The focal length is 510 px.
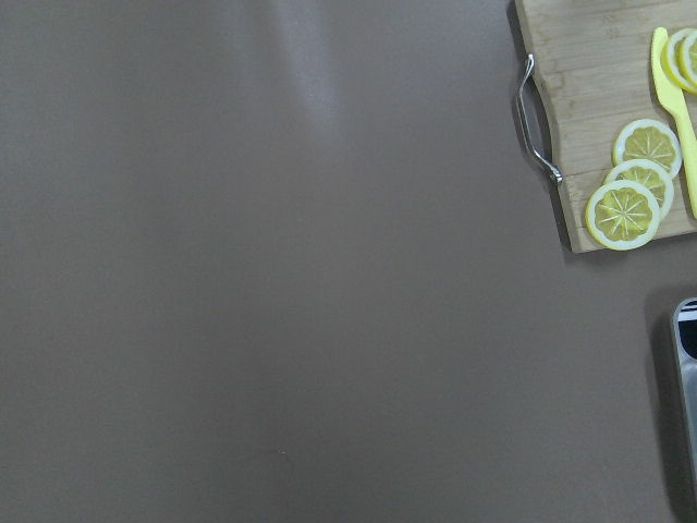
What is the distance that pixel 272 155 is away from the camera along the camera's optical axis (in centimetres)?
43.9

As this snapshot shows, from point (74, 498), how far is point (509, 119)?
0.483 m

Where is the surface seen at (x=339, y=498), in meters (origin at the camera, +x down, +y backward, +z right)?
(0.191, -0.414, -0.008)

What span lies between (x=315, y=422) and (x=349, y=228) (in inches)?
6.48

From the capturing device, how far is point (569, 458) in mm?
419

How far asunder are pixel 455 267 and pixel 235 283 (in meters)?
0.187

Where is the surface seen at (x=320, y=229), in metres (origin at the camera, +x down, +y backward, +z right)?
(-0.030, -0.434, -0.024)

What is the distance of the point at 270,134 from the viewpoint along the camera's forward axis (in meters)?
0.441

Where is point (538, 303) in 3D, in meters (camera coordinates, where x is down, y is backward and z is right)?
(0.033, -0.430, 0.161)

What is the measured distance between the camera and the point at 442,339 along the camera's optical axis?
0.427m

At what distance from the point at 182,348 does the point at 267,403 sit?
8.5 cm

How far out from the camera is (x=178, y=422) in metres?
0.417

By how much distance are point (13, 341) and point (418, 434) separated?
13.62 inches

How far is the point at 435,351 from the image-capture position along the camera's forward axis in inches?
16.77

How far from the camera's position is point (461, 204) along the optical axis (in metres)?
0.437

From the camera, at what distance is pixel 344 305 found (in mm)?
429

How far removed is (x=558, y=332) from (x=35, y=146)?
18.73 inches

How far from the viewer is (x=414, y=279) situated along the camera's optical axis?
1.415 feet

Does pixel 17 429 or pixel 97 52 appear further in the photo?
pixel 97 52
